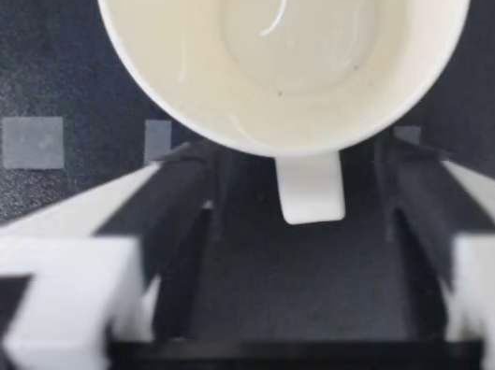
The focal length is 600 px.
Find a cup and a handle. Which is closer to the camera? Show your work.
Cup: pixel (285, 38), depth ~ 21.1 cm
Handle: pixel (311, 180), depth ~ 14.4 cm
Compare the depths: 14.4 < 21.1
Answer: handle
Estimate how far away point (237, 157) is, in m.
0.217
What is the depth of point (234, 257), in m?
0.222
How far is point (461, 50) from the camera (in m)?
0.210
